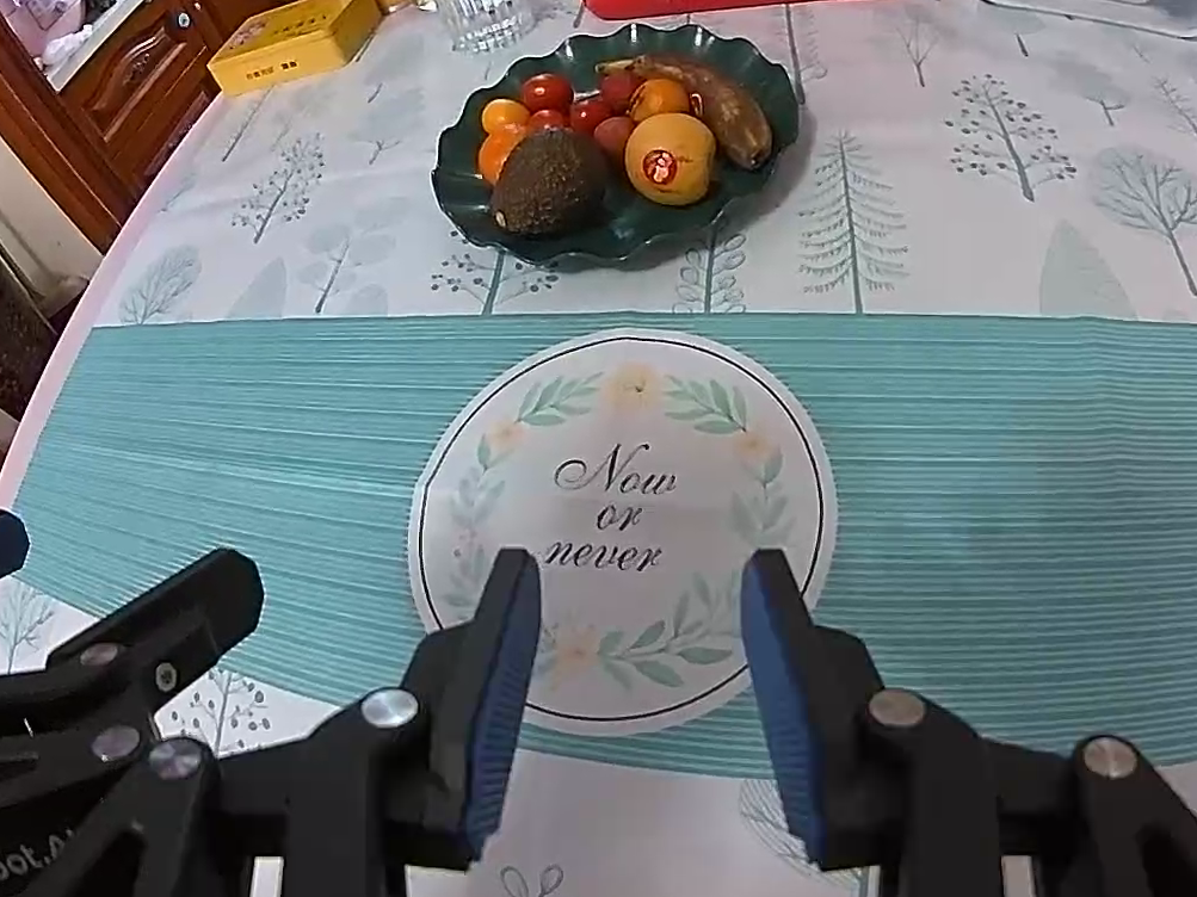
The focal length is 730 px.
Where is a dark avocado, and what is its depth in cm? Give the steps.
Location: (553, 180)
Endpoints: (497, 183), (606, 183)
Size in the image = 606 − 497 = 109 px
True size ≈ 6.3 cm
Distance = focal length × true size ÷ size in the image = 730 × 6.3 ÷ 109 = 42.2 cm
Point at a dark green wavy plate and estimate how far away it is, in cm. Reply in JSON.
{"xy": [633, 228], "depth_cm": 42.5}
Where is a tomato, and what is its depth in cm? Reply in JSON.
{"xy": [547, 88], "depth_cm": 48.6}
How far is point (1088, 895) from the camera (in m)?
0.048
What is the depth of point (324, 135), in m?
0.576
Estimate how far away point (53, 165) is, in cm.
102.1
